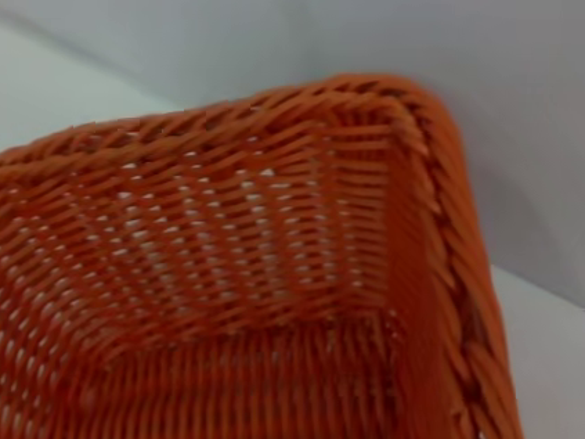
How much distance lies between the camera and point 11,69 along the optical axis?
0.52 m

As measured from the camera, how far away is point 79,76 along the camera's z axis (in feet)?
1.64

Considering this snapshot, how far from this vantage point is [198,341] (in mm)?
398

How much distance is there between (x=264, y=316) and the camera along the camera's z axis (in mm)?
393

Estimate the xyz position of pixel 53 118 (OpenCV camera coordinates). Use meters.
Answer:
(-0.139, -0.059, 0.483)

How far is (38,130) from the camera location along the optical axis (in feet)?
1.57

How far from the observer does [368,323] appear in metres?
0.38

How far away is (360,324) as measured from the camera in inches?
15.08

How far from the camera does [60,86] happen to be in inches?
19.61

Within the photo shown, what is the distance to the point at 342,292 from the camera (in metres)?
0.38

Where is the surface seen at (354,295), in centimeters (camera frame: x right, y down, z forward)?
(2.8, 3.4, 38.0)
